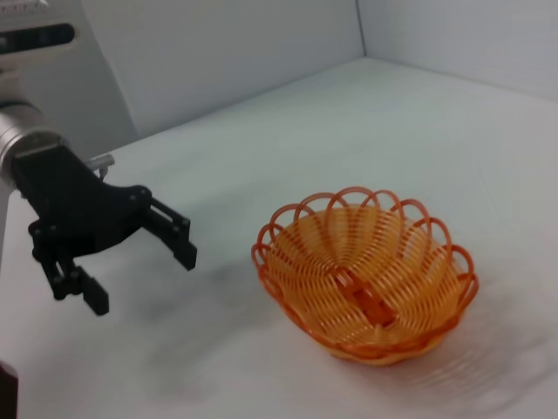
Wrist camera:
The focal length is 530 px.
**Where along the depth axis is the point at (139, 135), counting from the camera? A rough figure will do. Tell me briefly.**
That's 84 cm.

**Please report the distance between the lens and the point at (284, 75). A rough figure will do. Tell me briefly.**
Close to 87 cm.

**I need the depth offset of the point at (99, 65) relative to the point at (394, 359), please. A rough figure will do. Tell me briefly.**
The gap is 53 cm.

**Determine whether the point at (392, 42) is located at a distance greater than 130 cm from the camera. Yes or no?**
no

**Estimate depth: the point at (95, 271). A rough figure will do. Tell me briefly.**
49 cm.

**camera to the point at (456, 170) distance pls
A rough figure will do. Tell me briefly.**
About 48 cm from the camera.

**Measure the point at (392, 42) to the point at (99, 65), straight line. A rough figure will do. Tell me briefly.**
Around 44 cm.

